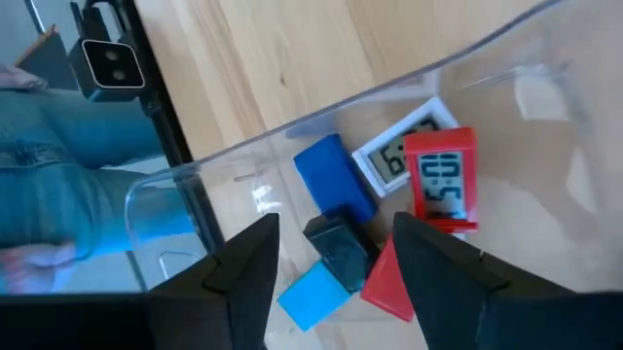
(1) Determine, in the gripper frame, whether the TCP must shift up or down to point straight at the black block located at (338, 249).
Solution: To aim directly at the black block located at (338, 249), the end effector must shift, in its own frame, down.
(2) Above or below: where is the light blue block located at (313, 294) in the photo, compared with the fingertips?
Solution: In the photo, the light blue block located at (313, 294) is below the fingertips.
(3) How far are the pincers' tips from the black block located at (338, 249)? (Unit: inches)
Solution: The black block located at (338, 249) is 4.3 inches away.
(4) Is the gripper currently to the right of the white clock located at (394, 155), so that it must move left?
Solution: No
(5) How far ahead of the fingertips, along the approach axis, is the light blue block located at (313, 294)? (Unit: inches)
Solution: It's 4.0 inches.
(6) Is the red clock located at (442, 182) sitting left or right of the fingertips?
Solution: Right.
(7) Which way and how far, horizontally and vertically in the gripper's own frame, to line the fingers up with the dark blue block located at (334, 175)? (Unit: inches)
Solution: The alignment correction needed for the dark blue block located at (334, 175) in gripper coordinates is 0.2 inches right and 0.9 inches down.
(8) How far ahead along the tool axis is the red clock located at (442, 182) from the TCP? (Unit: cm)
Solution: 6.5 centimetres ahead.
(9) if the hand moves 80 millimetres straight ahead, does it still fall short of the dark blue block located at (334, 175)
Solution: Yes
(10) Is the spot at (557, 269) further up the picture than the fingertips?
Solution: No.
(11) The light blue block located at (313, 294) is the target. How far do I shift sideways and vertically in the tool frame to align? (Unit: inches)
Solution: The sideways and vertical offset from the gripper's axis to the light blue block located at (313, 294) is 0.3 inches left and 4.7 inches down.
